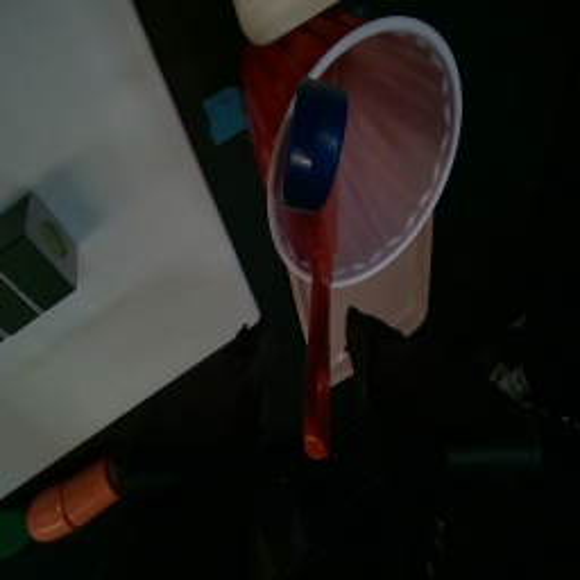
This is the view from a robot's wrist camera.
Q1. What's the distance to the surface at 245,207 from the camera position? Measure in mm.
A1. About 255 millimetres.

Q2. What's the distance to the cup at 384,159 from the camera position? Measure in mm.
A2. About 216 millimetres.

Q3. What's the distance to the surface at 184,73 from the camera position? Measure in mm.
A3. About 194 millimetres.

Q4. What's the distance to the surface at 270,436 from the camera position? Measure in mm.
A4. About 436 millimetres.

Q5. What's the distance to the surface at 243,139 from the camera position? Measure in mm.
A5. About 228 millimetres.

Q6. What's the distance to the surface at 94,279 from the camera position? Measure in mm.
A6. About 233 millimetres.

